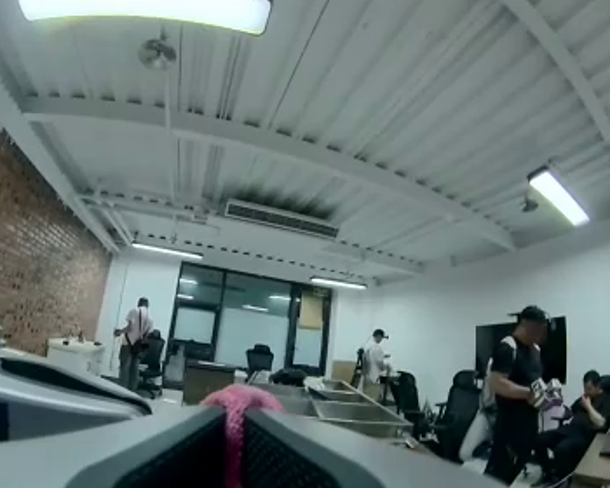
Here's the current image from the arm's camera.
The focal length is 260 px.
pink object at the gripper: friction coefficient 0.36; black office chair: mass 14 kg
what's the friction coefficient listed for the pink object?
0.36
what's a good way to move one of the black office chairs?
hold the backrest and push gently
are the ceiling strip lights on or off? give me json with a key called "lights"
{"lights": "on"}
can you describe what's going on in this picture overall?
it's a wide view of a big room with a white ribbed ceiling, strip lights and a brick wall on the left. a few people are around the room, some standing and one sitting on the right, with black office chairs and tables about. a pink thing and dark gripper parts show up close at the bottom.
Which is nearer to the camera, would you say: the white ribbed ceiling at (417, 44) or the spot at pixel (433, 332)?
white ribbed ceiling at (417, 44)
